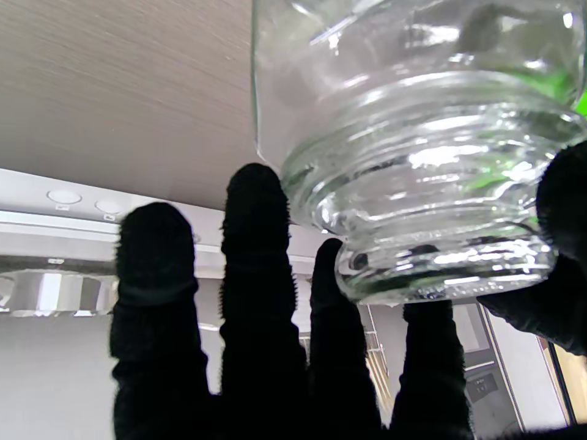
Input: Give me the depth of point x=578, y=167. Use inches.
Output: About 2.5 in.
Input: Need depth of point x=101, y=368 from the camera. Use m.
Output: About 0.332 m.
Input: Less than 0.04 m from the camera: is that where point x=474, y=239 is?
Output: No.
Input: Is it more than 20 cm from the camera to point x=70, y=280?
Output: Yes.
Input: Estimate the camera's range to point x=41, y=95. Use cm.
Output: About 26.0 cm.
